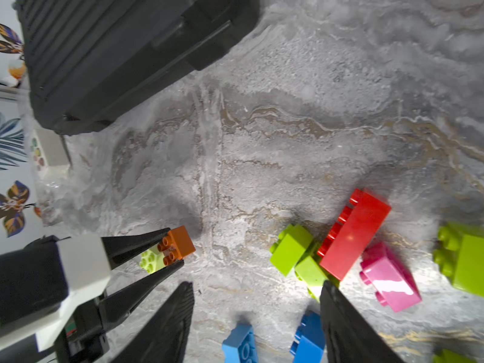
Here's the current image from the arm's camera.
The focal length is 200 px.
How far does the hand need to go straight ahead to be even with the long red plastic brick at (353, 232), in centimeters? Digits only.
5.2

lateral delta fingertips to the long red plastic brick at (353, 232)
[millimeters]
right: 67

